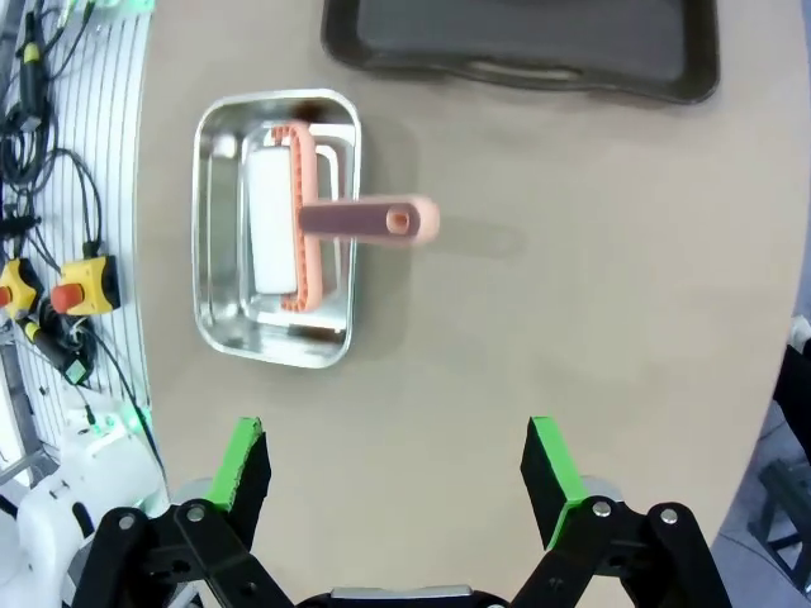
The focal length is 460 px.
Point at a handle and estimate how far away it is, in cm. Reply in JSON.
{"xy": [382, 221], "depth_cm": 23.9}
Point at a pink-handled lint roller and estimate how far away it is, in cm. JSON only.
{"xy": [288, 214], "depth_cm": 30.5}
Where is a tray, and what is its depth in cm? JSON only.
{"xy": [643, 47], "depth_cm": 26.6}
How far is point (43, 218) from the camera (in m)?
0.588
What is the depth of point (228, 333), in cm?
34.3
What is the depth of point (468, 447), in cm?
37.1
